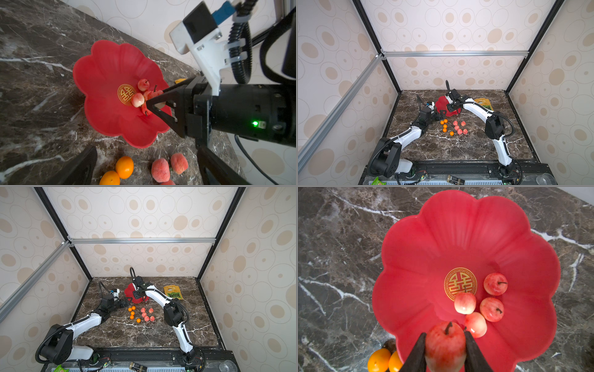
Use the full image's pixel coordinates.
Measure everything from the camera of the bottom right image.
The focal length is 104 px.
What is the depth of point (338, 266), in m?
0.201
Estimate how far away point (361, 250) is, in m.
0.203
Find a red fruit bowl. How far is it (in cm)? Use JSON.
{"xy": [410, 251], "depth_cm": 16.8}
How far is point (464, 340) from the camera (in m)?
0.080
